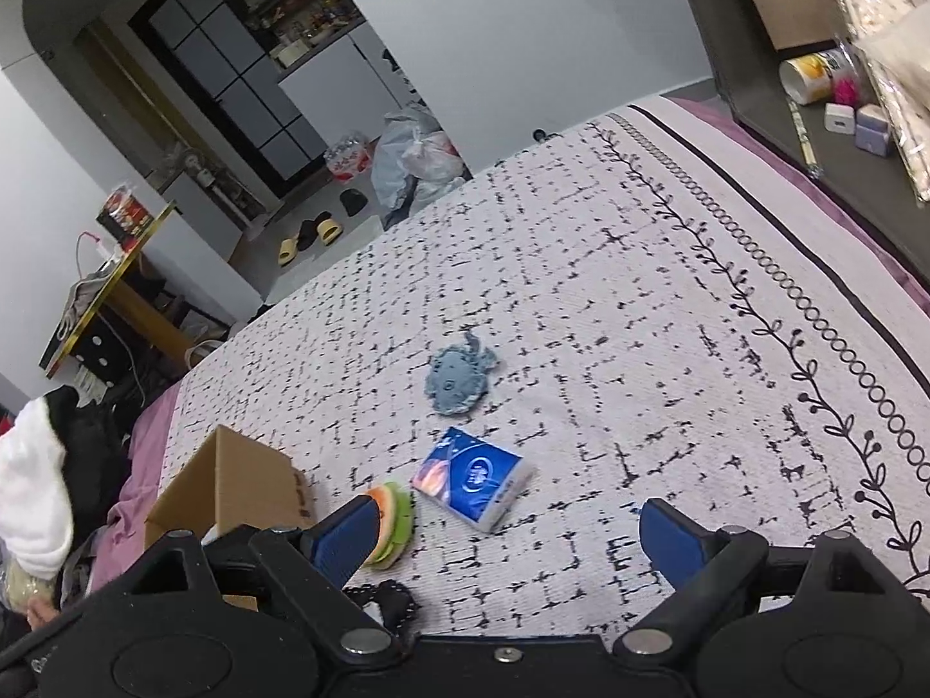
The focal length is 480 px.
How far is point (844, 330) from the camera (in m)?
0.240
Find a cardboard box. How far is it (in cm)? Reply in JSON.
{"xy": [235, 481], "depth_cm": 30.2}
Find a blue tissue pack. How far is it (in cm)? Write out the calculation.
Pixel: (470, 475)
Edge pixels: (450, 509), (491, 445)
Span in pixels = sqrt((491 - 450)^2 + (509 - 445)^2) = 76 px
Real span: about 4.9 cm
Distance = focal length * real span / span in pixels = 480 * 4.9 / 76 = 30.9 cm
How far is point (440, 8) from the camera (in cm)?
104.9
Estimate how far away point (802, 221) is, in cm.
29.8
